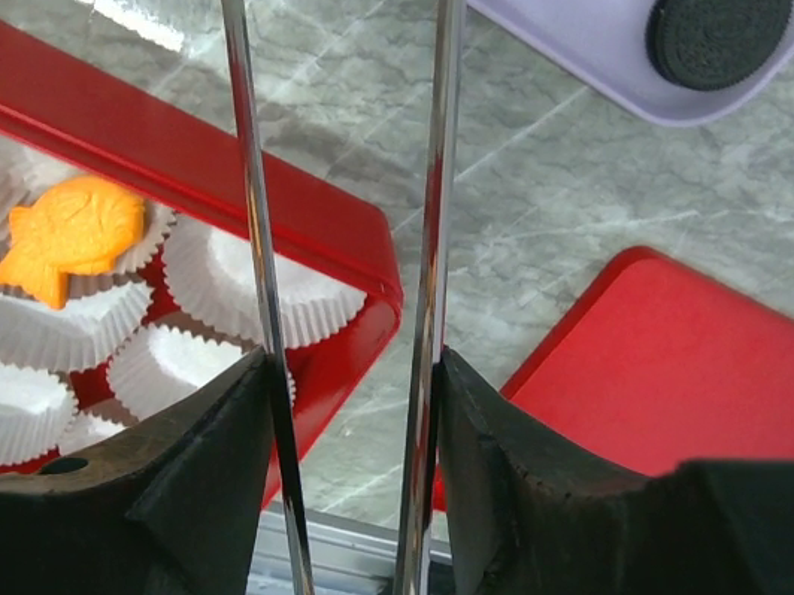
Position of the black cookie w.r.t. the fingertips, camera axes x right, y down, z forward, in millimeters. (124, -112, 51)
